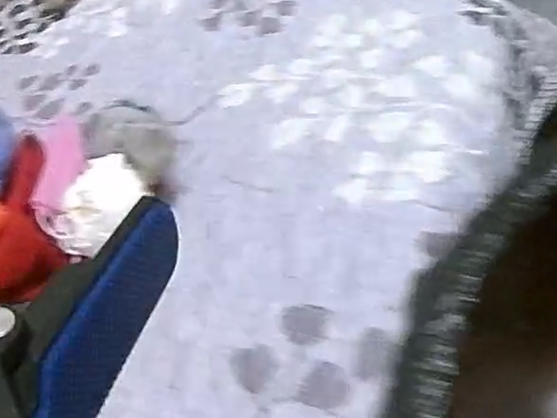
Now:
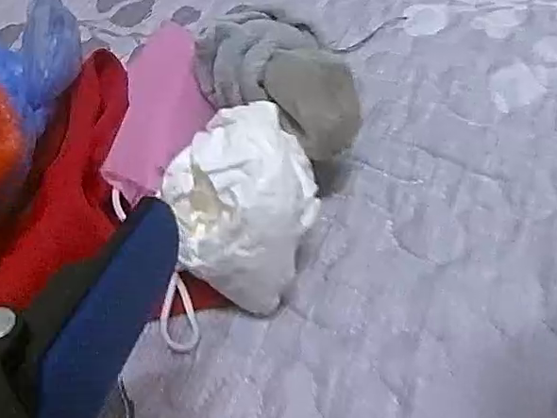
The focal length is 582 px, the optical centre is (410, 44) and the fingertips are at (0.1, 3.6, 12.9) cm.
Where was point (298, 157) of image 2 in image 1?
[136, 183]
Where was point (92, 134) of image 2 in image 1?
[26, 190]
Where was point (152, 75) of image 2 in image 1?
[62, 148]
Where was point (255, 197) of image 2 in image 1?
[109, 204]
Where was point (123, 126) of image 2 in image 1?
[44, 181]
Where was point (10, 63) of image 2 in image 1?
out of view
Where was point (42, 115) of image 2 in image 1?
out of view
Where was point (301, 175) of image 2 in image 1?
[134, 191]
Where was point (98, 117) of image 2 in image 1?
[29, 179]
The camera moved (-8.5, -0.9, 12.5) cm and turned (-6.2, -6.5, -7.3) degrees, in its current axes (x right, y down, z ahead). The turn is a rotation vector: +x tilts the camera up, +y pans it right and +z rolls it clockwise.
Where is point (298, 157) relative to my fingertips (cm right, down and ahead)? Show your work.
In image 1: (136, 183)
Lens distortion: too large to triangulate
Depth ≈ 16.4 cm
Right of the camera = (x - centre x) * depth / focal length = (298 - 410) * 16.4 / 582 = -3.2 cm
Down from the camera = (y - centre y) * depth / focal length = (157 - 44) * 16.4 / 582 = 3.2 cm
From the fingertips = (right, down, depth) - fingertips = (-3.2, 3.2, 16.4) - (0.1, 3.6, 12.9) = (-3.3, -0.4, 3.5) cm
Between the fingers? no
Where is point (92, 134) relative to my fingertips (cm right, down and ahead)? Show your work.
In image 1: (26, 190)
Lens distortion: too large to triangulate
Depth ≈ 18.3 cm
Right of the camera ≈ -11.4 cm
Down from the camera ≈ 3.2 cm
From the fingertips = (right, down, depth) - fingertips = (-11.4, 3.2, 18.3) - (0.1, 3.6, 12.9) = (-11.5, -0.4, 5.4) cm
Between the fingers? no
